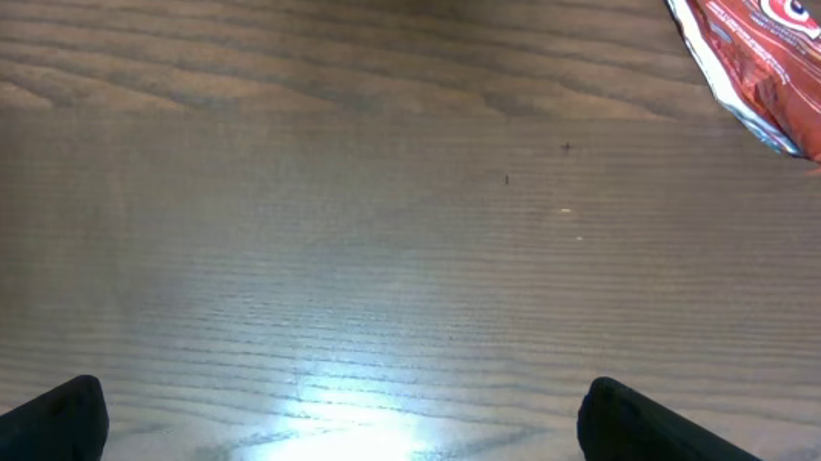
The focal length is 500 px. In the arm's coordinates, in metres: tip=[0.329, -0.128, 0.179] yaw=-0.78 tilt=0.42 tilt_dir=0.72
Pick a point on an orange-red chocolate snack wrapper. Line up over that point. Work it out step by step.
Orange-red chocolate snack wrapper: at (752, 33)
Where the gripper would land: (328, 277)
Error right in the picture ≈ 0.231 m
Error up in the picture ≈ 0.138 m
Picture right, in the arm's axes = (cos(yaw), sin(yaw)) = (cos(-0.78), sin(-0.78)) = (0.711, -0.703)
Picture up, in the arm's axes = (-sin(yaw), cos(yaw)) = (0.703, 0.711)
Move = error right * picture right + error up * picture up = 0.231 * (0.711, -0.703) + 0.138 * (0.703, 0.711) = (0.261, -0.064) m
Target = tip + move = (0.329, -0.128) + (0.261, -0.064) = (0.590, -0.192) m
Length of the move = sqrt(0.261^2 + (-0.064)^2) = 0.269 m
Lined up before the move (within 0.02 m)? 0.269 >= 0.02, so no
